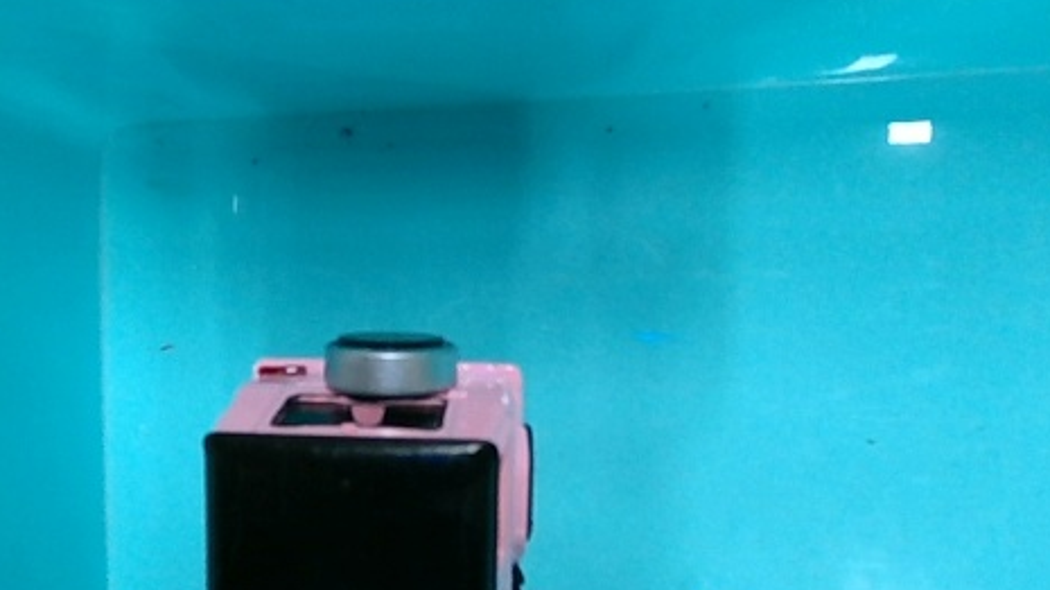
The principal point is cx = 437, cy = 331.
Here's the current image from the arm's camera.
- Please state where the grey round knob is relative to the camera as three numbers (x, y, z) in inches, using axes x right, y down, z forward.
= (-0.4, 0.2, 5.4)
